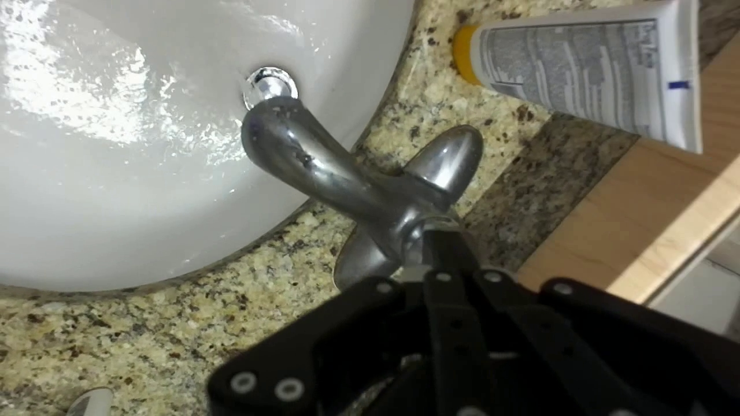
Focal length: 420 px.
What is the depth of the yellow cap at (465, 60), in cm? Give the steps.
Actual span ≈ 3.4 cm
Endpoints: (464, 26), (467, 81)
Span in the image = √((467 - 464)² + (81 - 26)²) = 55 px
Distance = focal length · actual span / span in the image = 420 · 3.4 / 55 = 26.0 cm
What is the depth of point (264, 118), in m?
0.21
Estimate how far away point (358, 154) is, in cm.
29.5
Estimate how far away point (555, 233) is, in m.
0.26
